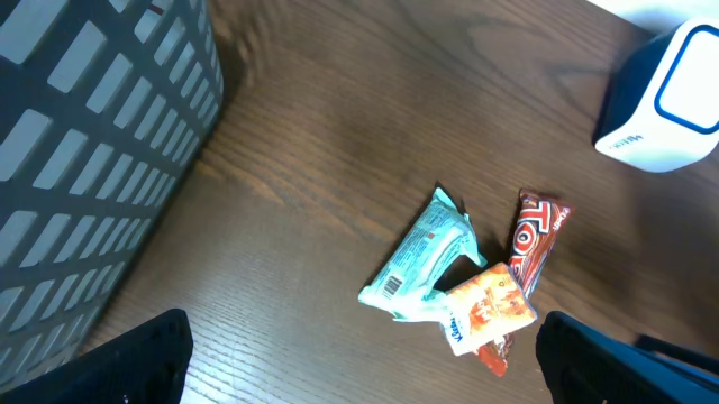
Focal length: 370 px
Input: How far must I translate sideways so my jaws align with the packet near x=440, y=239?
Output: right by 2.7 in
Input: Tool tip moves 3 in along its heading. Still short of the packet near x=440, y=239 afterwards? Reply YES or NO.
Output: YES
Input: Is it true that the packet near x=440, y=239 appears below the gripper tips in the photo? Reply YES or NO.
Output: NO
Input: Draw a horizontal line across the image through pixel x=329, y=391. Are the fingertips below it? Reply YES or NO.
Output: NO
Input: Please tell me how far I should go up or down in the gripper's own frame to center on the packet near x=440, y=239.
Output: down by 3.7 in
